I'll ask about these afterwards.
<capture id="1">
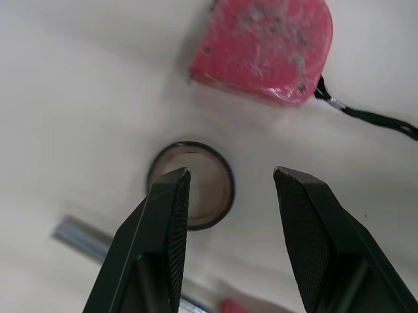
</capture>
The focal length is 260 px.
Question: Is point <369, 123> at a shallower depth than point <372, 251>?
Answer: No.

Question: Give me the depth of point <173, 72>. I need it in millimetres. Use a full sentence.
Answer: The distance between the lens and point <173, 72> is 129 mm.

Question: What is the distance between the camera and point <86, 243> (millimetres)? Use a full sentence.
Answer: The camera is separated from point <86, 243> by 124 mm.

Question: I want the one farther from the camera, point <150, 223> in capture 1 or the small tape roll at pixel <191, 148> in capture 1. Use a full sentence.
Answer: Of point <150, 223> in capture 1 and the small tape roll at pixel <191, 148> in capture 1, the one sitting further away is the small tape roll at pixel <191, 148> in capture 1.

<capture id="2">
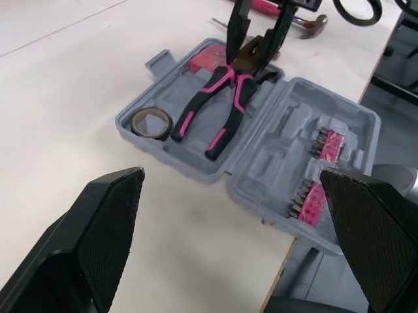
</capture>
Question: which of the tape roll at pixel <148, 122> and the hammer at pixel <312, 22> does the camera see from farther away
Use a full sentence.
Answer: When the tape roll at pixel <148, 122> and the hammer at pixel <312, 22> are compared by camera distance, the farther is the hammer.

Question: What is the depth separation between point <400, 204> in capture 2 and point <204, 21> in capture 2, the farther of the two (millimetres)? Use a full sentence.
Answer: Point <204, 21> in capture 2 is more remote from the camera than point <400, 204> in capture 2 by 351 mm.

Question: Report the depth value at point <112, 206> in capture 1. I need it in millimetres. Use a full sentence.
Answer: The estimated depth of point <112, 206> in capture 1 from the camera is 127 mm.

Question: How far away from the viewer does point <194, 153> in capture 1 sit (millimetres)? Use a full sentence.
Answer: Relative to the camera, point <194, 153> in capture 1 sits at a depth of 125 mm.

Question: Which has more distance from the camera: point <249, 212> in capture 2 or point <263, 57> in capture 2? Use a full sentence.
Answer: Comparing point <263, 57> in capture 2 with point <249, 212> in capture 2, the object at greater depth is point <263, 57> in capture 2.

